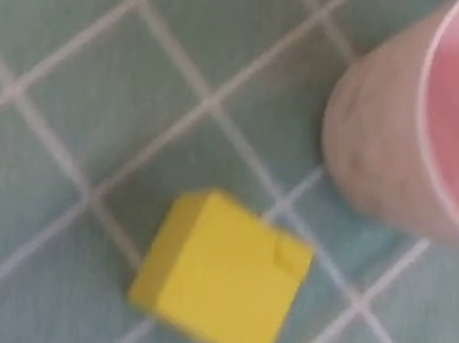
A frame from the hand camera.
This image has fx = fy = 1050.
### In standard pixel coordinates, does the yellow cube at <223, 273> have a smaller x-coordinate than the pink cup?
Yes.

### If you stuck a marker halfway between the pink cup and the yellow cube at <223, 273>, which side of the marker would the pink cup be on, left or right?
Right.

